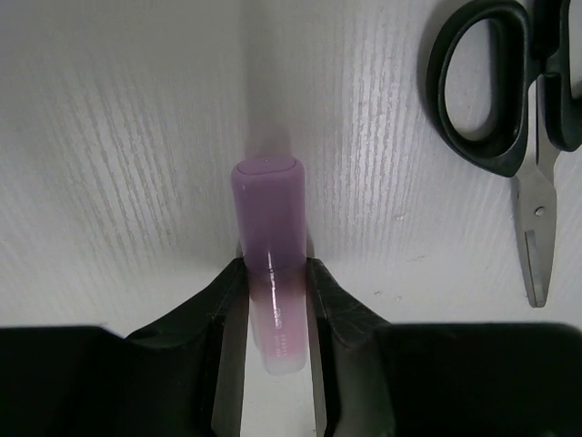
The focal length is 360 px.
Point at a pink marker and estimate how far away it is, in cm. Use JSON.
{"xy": [267, 184], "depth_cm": 10.9}
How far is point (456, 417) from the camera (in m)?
0.03
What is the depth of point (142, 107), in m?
0.11
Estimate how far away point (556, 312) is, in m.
0.19
